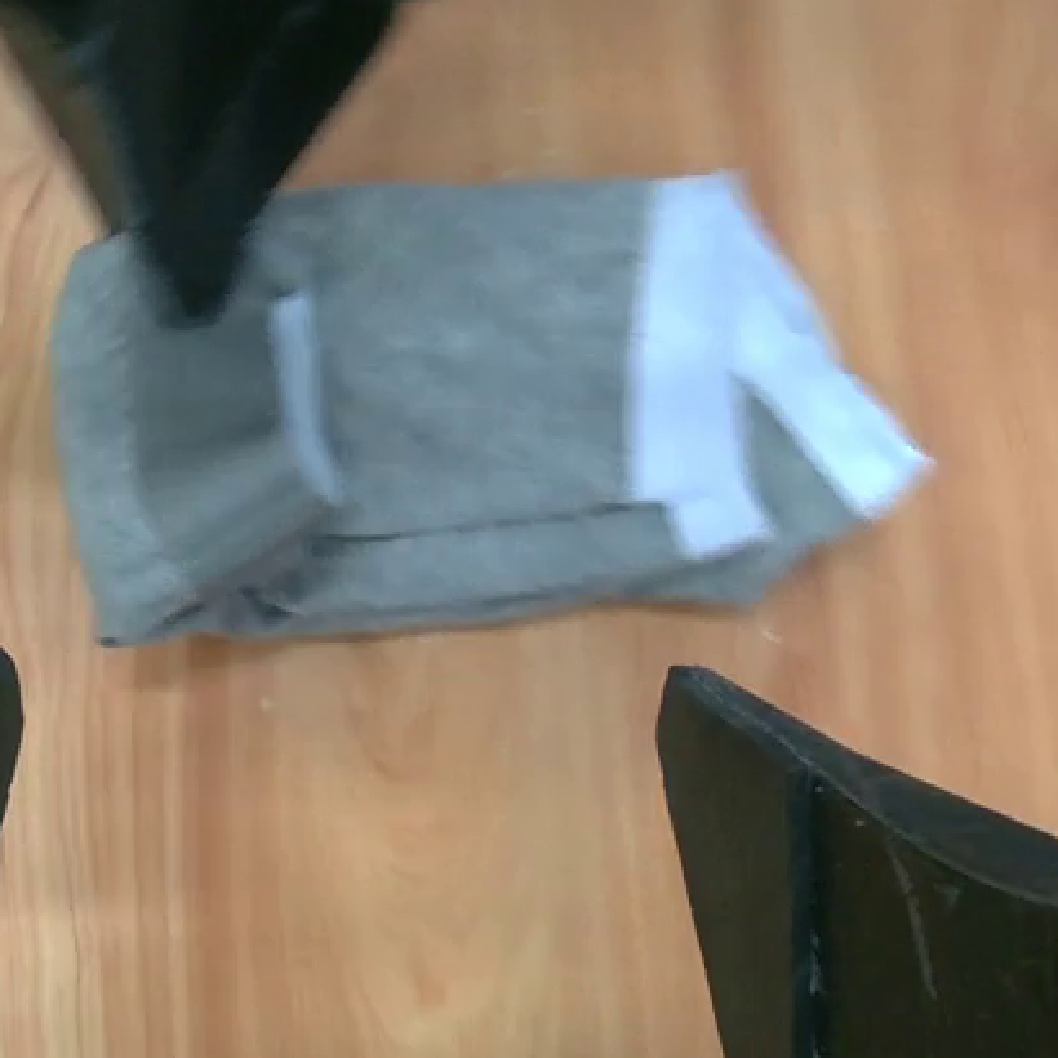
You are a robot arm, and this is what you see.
**Question:** Does a 4 centimetres opening suffice to grasp the fabric across its width? Write 1 for yes and 0 for no.
**Answer:** 0

**Question:** Quick question, how long is the fabric, in cm?
**Answer:** ~17.0 centimetres

**Question:** Estimate depth: the fabric. Give it in cm.
**Answer:** ~24.0 centimetres

